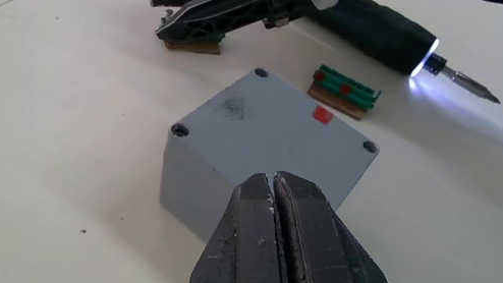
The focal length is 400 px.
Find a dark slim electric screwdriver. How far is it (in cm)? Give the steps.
Location: (375, 24)
Edges: (395, 69), (420, 26)
Span in pixels = √((420 - 395)² + (69 - 26)²) = 50 px
True span ≈ 3.9 cm
Depth = focal length · true span / span in pixels = 400 · 3.9 / 50 = 31.2 cm
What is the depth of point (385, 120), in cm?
30.3
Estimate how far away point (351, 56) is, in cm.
34.6
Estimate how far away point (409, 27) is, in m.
0.326
